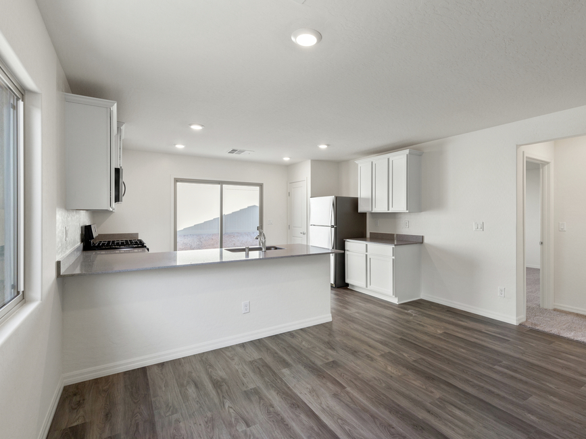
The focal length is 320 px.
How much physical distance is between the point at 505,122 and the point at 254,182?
4.20m

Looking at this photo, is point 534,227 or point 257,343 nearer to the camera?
point 257,343

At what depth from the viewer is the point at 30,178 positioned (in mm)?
1673

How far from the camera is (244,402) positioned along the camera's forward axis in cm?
210

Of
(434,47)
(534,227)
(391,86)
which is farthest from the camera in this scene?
(534,227)

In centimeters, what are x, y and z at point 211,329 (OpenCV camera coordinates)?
(-75, 101, 292)

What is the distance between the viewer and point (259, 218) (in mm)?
6392

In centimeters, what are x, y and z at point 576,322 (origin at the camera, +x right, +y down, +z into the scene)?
(321, 117, 357)

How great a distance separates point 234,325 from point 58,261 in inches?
60.3

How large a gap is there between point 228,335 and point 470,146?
3.62 meters

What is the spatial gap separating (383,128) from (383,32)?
205cm

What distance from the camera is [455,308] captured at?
415cm

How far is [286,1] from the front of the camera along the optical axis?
159 cm

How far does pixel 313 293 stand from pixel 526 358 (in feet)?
6.55

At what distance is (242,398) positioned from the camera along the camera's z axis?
215 centimetres

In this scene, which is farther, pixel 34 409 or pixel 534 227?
pixel 534 227

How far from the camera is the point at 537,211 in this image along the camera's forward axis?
7110 mm

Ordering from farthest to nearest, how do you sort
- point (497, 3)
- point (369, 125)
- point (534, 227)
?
point (534, 227)
point (369, 125)
point (497, 3)

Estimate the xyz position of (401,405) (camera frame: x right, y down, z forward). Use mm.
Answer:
(706, 1208, 2051)

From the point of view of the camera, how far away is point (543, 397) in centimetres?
214

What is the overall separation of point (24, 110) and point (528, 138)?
432 cm

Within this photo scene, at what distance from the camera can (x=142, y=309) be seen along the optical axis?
2613 mm

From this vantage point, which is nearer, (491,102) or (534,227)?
(491,102)
